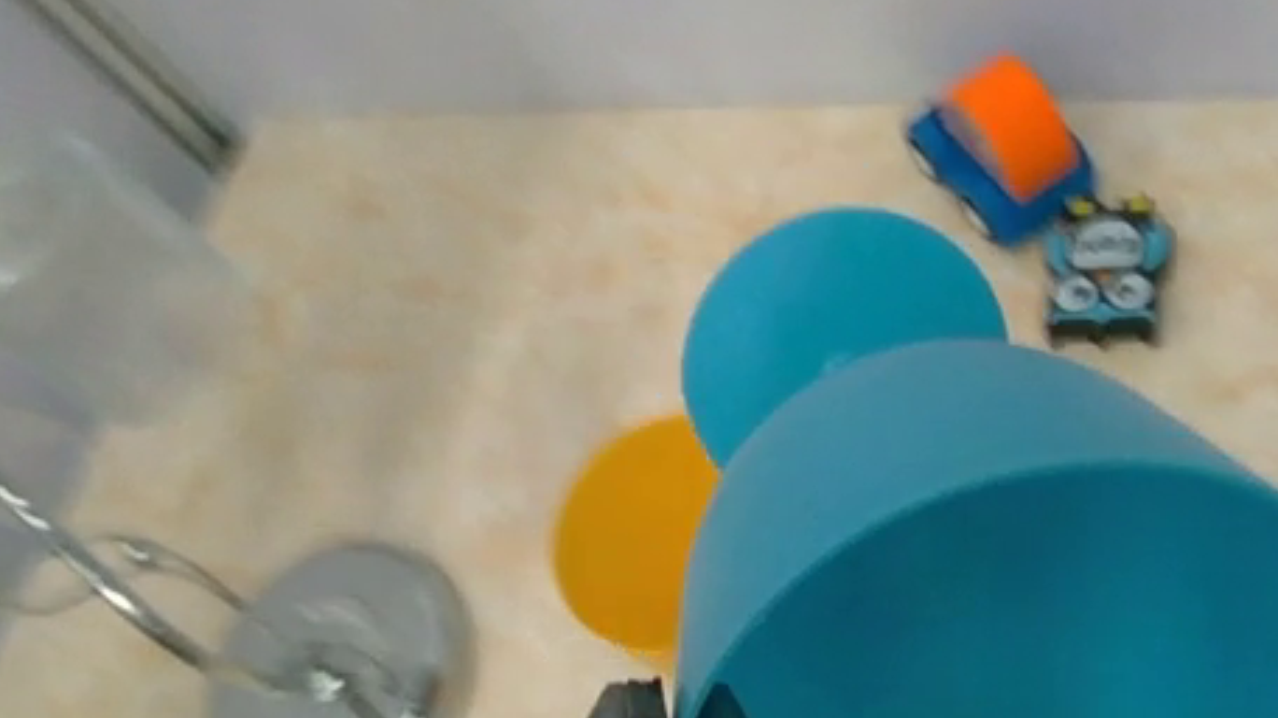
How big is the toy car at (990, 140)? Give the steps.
Real size ≈ 7.5 cm
Endpoints: (955, 87), (1046, 223)
Apparent size = sqrt((1046 - 955)^2 + (223 - 87)^2) = 164 px
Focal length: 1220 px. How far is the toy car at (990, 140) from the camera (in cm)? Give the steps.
Depth = focal length * real size / apparent size = 1220 * 7.5 / 164 = 55.8 cm
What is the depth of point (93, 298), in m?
0.363
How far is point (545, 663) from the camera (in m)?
0.584
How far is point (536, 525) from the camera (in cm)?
61.8
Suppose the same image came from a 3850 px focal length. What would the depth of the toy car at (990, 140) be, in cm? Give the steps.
Depth = focal length * real size / apparent size = 3850 * 7.5 / 164 = 176.1 cm
